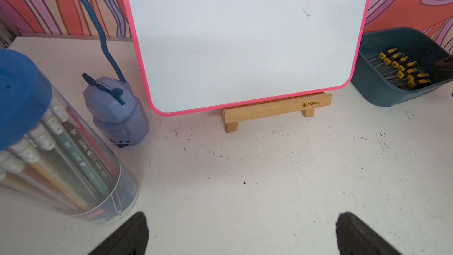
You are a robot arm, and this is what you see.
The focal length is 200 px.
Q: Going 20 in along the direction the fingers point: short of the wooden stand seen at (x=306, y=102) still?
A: no
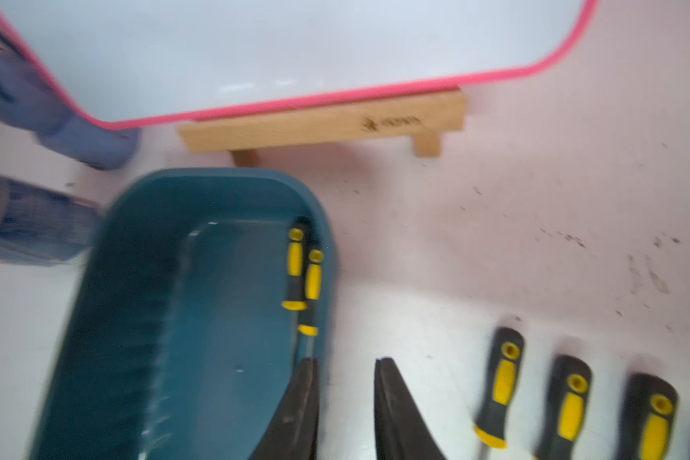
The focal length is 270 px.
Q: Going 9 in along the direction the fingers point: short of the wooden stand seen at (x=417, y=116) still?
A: no
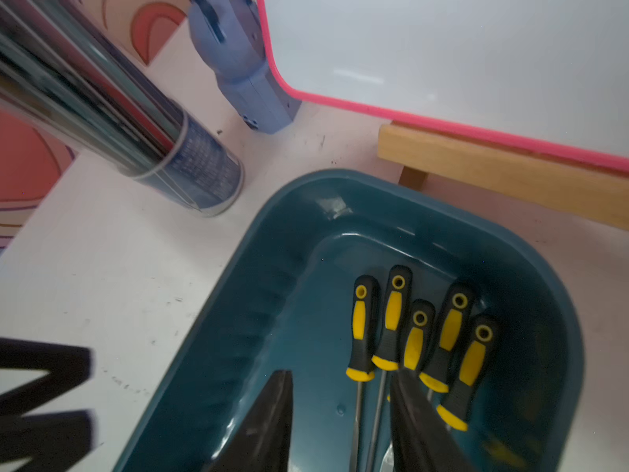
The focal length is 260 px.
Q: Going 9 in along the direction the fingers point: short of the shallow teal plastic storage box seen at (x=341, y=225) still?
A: no
